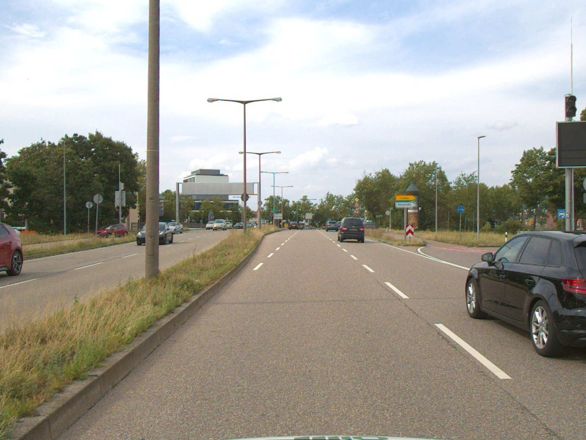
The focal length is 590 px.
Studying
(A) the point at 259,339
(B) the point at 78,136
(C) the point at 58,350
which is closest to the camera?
(C) the point at 58,350

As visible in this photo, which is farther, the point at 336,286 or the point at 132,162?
the point at 132,162

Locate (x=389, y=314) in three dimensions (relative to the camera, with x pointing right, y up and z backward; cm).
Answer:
(158, -147, -965)

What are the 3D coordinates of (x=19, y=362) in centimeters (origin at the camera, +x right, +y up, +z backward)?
(-219, -108, -481)

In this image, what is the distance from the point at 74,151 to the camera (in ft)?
232

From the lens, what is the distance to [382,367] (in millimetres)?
6131

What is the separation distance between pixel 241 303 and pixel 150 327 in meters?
3.74

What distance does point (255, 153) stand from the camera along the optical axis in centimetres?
7989

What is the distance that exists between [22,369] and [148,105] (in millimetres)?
6512

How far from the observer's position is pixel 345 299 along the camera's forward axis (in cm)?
1141

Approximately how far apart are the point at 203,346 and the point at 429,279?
956 centimetres

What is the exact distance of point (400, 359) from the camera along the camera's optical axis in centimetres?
649

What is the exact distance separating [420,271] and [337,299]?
24.1 feet

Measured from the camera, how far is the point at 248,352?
6887 mm

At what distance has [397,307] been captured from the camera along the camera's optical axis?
1035 cm

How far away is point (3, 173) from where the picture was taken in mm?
58245

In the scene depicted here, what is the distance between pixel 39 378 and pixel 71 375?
0.26 metres

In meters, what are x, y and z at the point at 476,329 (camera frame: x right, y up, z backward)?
(2.62, -1.49, -8.40)

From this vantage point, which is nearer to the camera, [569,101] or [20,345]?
[20,345]

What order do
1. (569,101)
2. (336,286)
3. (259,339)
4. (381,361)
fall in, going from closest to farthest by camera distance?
1. (381,361)
2. (259,339)
3. (336,286)
4. (569,101)

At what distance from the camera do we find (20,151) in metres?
76.1

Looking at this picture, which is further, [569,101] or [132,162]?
[132,162]

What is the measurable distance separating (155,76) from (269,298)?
14.4 feet
